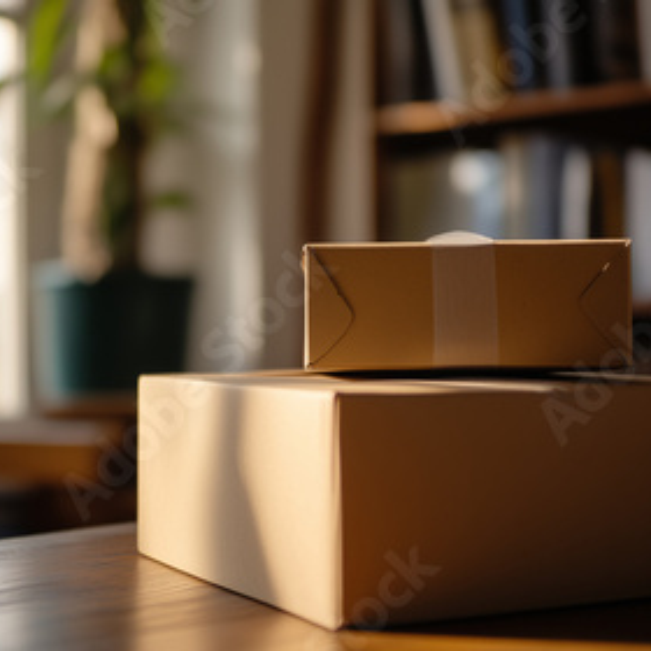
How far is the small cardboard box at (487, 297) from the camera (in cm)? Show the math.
Edge pixels: (303, 307), (631, 301)
True span ≈ 18.3 cm
Span in pixels = √((631 − 303)² + (307 − 301)²) = 328 px
Focal length ≈ 1130 px
Depth = focal length × true span ÷ span in pixels = 1130 × 18.3 ÷ 328 = 63.0 cm
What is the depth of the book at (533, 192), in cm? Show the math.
Edge pixels: (533, 132), (533, 238)
True span ≈ 18.3 cm
Span in pixels = 238 − 132 = 106 px
Depth = focal length × true span ÷ span in pixels = 1130 × 18.3 ÷ 106 = 195.1 cm
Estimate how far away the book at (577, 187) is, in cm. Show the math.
Edge pixels: (577, 146), (574, 239)
True span ≈ 15.6 cm
Span in pixels = √((577 − 574)² + (239 − 146)²) = 93 px
Depth = focal length × true span ÷ span in pixels = 1130 × 15.6 ÷ 93 = 189.5 cm
